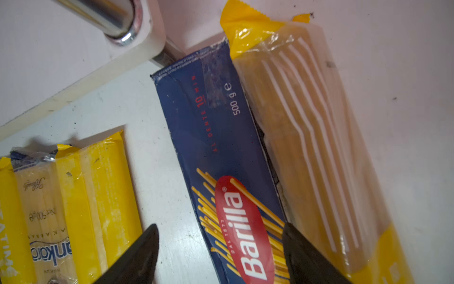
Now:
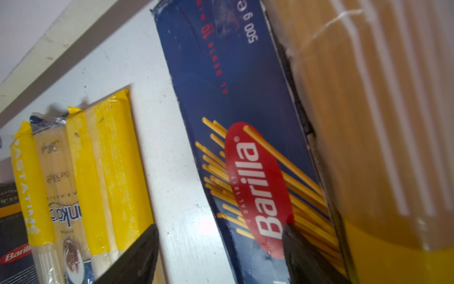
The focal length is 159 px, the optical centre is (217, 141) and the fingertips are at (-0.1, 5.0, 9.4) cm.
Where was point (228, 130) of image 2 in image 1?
[217, 180]
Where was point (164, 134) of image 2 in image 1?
[158, 171]
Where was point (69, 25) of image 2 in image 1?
[77, 89]
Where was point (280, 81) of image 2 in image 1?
[257, 145]
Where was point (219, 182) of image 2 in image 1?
[211, 223]
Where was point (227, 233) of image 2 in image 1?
[220, 266]
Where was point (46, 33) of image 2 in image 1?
[54, 96]
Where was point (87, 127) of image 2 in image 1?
[80, 167]
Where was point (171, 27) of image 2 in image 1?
[169, 93]
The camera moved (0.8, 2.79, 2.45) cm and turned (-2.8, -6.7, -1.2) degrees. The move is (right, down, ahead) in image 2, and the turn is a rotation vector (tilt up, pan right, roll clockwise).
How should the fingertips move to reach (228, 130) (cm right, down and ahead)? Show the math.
Match in image 1: (217, 180)
Lens distortion: small
With the camera's turn undone = (217, 180) rotated by (2.8, 6.7, 1.2) degrees = (235, 172)
Parallax in y = 172 - 130 = 42 px
Pixels from centre = 172 - 141 = 31 px
Depth = (focal length * move down - pixels from centre * move ahead) / parallax = (159 * 2.79 - 31 * 2.45) / 42 = (443.61 - 75.95) / 42 = 367.66 / 42 = 8.8 cm
Right of the camera = (x - centre x) * depth / focal length = (228 - 217) * 8.8 / 159 = 0.6 cm
Down from the camera = (y - centre y) * depth / focal length = (130 - 141) * 8.8 / 159 = -0.6 cm
From the fingertips = (right, down, depth) - fingertips = (0.6, -0.6, 8.8) - (-0.1, 5.0, 9.4) = (0.7, -5.6, -0.6) cm
Between the fingers? no
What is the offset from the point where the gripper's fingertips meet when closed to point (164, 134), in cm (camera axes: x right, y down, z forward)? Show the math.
Match in image 1: (158, 171)
Lens distortion: small, but non-square pixels can throw off triangulation
Depth by eye: about 15.9 cm
Right of the camera = (x - centre x) * depth / focal length = (164 - 217) * 15.9 / 159 = -5.3 cm
Down from the camera = (y - centre y) * depth / focal length = (134 - 141) * 15.9 / 159 = -0.7 cm
From the fingertips = (right, down, depth) - fingertips = (-5.3, -0.7, 15.9) - (-0.1, 5.0, 9.4) = (-5.2, -5.7, 6.5) cm
Between the fingers? no
